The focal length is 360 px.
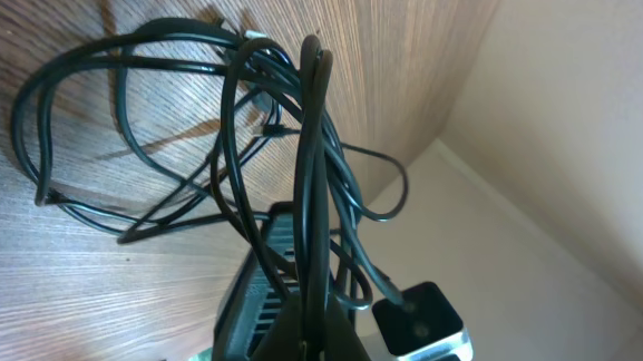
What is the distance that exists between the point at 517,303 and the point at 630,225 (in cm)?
32.2

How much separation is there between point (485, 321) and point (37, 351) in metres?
0.892

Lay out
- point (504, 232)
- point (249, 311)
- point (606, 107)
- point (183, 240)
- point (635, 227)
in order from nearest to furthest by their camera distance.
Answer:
point (249, 311)
point (183, 240)
point (606, 107)
point (635, 227)
point (504, 232)

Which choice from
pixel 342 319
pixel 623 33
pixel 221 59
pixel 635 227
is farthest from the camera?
pixel 635 227

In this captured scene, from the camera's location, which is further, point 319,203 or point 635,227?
point 635,227

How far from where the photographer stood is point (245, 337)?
0.147m

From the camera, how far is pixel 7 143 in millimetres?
135

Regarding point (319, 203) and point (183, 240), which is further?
point (183, 240)

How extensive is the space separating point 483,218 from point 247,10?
895 mm

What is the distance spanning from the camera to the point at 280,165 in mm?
344

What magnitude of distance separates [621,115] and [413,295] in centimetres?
48.1

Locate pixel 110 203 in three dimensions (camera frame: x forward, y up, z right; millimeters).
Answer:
(205, -13, -121)

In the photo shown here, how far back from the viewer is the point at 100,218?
209 mm

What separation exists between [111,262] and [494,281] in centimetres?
88.5

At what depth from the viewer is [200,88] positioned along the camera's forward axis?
18.9 cm

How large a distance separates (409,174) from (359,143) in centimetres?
52.3

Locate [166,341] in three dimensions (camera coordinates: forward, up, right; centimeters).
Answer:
(51.7, -23.4, -22.5)

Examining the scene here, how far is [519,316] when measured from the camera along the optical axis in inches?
34.44

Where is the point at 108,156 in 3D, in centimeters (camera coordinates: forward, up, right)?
(17.8, 1.2, -10.6)

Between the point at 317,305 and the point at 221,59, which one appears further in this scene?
the point at 221,59

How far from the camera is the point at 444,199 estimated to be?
3.108 feet

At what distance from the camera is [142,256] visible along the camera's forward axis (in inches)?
10.93

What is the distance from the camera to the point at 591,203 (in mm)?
691
